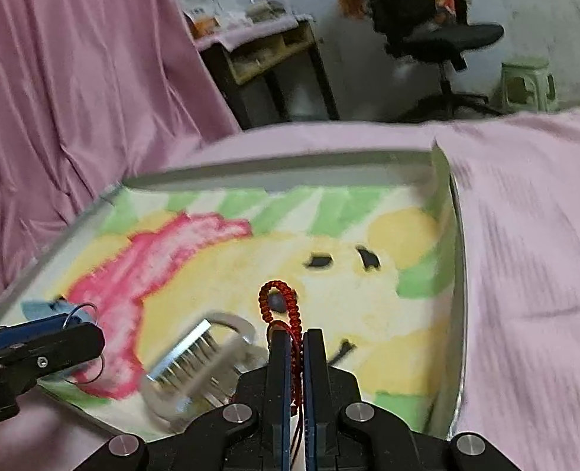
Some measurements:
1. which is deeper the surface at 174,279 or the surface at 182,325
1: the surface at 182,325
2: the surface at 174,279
2
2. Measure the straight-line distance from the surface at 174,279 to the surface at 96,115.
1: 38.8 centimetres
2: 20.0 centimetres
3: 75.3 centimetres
3
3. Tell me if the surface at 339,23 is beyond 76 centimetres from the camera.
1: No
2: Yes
2
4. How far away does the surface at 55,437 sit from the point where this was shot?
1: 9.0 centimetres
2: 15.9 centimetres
2
